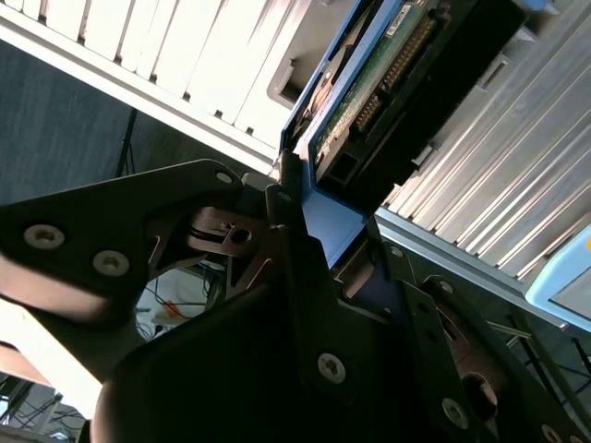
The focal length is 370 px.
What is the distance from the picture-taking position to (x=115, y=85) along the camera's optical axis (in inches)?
15.91

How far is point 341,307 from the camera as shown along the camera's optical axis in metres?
0.083

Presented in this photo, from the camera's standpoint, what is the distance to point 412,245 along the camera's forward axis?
19.87 inches

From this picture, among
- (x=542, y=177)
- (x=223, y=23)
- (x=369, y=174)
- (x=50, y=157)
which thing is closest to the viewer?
(x=369, y=174)

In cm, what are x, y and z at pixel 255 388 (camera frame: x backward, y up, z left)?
(-6.3, -2.9, 0.7)

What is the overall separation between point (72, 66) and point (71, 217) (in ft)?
1.350

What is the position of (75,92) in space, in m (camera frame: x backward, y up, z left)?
(-1.171, 0.410, 0.709)

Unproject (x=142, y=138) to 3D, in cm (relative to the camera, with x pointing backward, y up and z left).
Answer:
(-124.9, 27.6, 52.1)

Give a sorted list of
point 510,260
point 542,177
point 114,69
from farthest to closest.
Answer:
point 510,260 > point 542,177 > point 114,69

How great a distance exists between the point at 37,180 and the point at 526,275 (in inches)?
61.08

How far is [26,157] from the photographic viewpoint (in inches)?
51.18

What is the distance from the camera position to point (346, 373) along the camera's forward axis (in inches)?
2.68

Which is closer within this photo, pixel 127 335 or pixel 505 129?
pixel 127 335

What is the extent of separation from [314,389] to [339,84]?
130 mm

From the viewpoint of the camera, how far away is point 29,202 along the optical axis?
72mm

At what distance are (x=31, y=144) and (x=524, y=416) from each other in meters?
1.570

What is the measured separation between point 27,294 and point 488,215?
0.517 m

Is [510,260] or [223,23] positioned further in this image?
[510,260]

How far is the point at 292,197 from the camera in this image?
11.7 cm

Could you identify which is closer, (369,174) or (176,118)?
(369,174)

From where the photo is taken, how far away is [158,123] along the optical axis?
1218 mm

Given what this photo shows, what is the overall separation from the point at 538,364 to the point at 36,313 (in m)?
1.947

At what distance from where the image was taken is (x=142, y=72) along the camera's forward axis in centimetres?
39.7
